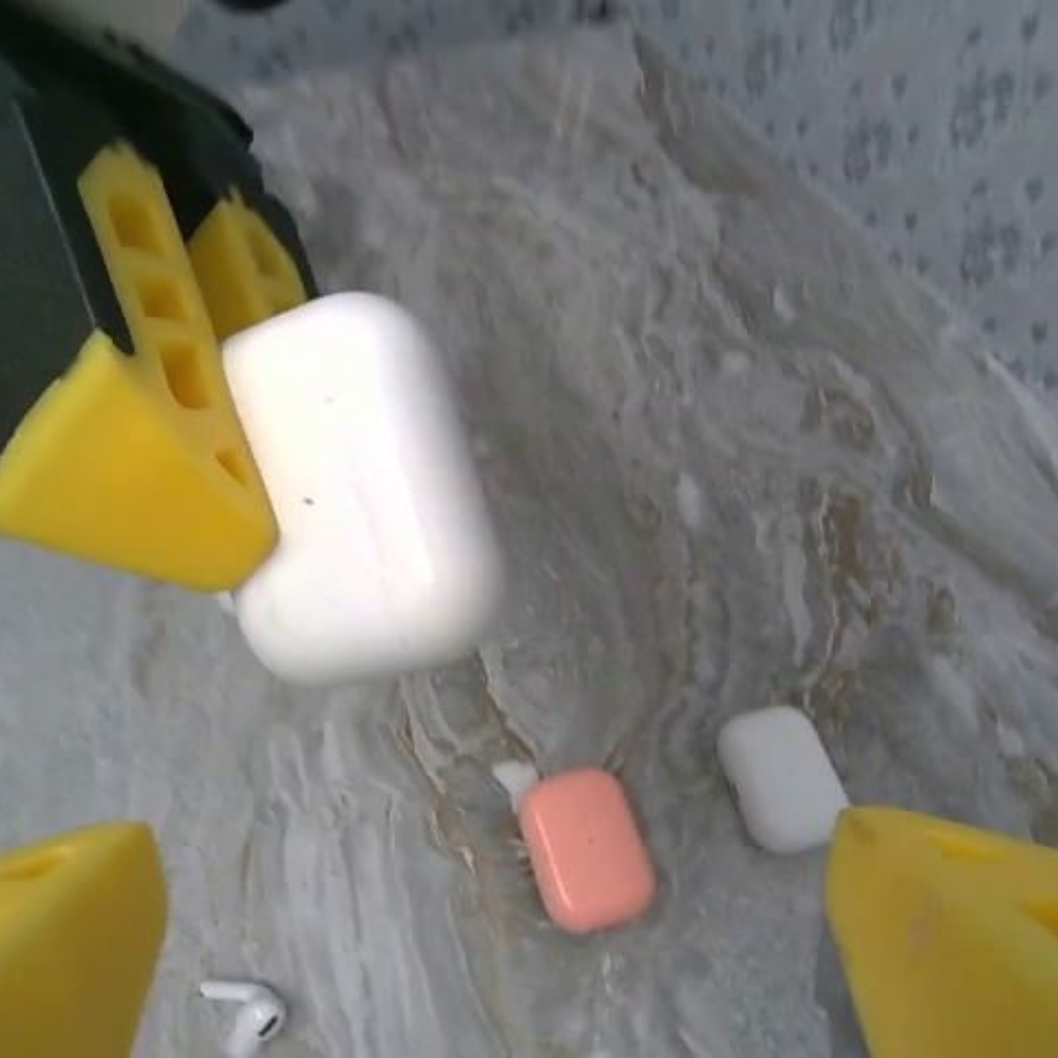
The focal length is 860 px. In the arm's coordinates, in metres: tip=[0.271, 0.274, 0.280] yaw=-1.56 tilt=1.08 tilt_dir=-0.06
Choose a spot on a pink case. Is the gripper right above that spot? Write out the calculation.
Pink case: pixel (594, 865)
Going straight down, the gripper lands at: (394, 1047)
Gap right in the image: about 0.072 m
Gap up in the image: about 0.060 m
Image right, in the arm's axes = (cos(yaw), sin(yaw)) = (cos(-1.56), sin(-1.56)) = (0.011, -1.000)
Image up, in the arm's axes = (-sin(yaw), cos(yaw)) = (1.000, 0.011)
Move = gap right * image right + gap up * image up = 0.072 * (0.011, -1.000) + 0.060 * (1.000, 0.011) = (0.061, -0.071) m
Target = tip + move = (0.271, 0.274) + (0.061, -0.071) = (0.332, 0.203) m
Distance to move = sqrt(0.061^2 + (-0.071)^2) = 0.094 m
Lined up (within 0.02 m)? 0.094 >= 0.02, so no
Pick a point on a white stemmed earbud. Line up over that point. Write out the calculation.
White stemmed earbud: pixel (258, 1023)
Going straight down, the gripper lands at: (394, 1047)
Gap right in the image: about -0.047 m
Gap up in the image: about 0.007 m
Image right, in the arm's axes = (cos(yaw), sin(yaw)) = (cos(-1.56), sin(-1.56)) = (0.011, -1.000)
Image up, in the arm's axes = (-sin(yaw), cos(yaw)) = (1.000, 0.011)
Move = gap right * image right + gap up * image up = -0.047 * (0.011, -1.000) + 0.007 * (1.000, 0.011) = (0.006, 0.047) m
Target = tip + move = (0.271, 0.274) + (0.006, 0.047) = (0.277, 0.321) m
Distance to move = sqrt(0.006^2 + 0.047^2) = 0.047 m
Lined up already (within 0.02 m)? 0.047 >= 0.02, so no
